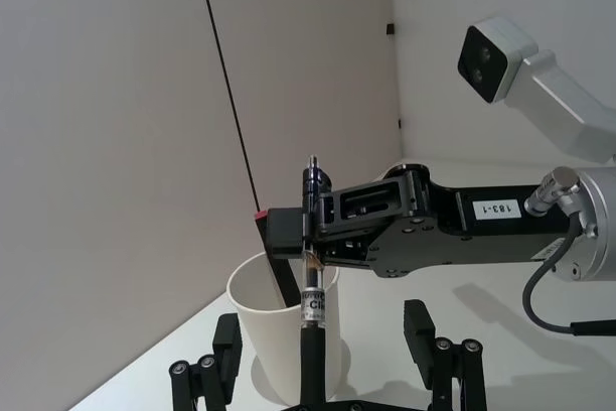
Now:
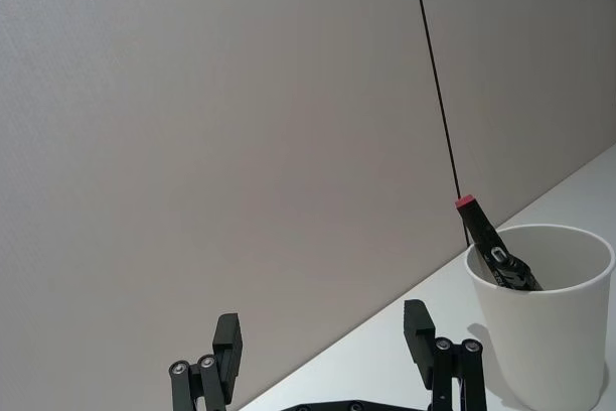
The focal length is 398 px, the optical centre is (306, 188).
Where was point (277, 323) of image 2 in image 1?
[51, 355]
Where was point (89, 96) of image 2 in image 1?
out of view
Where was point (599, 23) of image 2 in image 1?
[382, 60]
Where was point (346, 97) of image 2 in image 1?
[133, 116]
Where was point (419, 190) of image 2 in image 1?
[216, 206]
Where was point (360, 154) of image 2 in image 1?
[151, 173]
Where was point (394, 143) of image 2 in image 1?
[188, 162]
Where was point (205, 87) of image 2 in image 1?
out of view
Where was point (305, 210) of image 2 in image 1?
[85, 232]
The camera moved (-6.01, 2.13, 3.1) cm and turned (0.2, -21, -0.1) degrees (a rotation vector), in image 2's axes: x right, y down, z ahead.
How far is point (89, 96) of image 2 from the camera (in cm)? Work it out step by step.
In image 1: out of view, so can't triangulate
Depth by eye ≈ 28.4 cm
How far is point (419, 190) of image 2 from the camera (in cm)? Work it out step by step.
In image 1: (216, 206)
Lens distortion: small
With the camera's turn undone = (216, 206) rotated by (-0.2, 21, 0.1) degrees = (364, 207)
Parallax in x = 364 - 419 = -55 px
Pixels from centre = 364 - 306 = 58 px
Depth = (focal length × move right - pixels from centre × move ahead) / parallax = (398 × (-6.01) - 58 × 3.1) / (-55) = (-2391.98 - 179.8) / (-55) = -2571.78 / (-55) = 46.8 cm
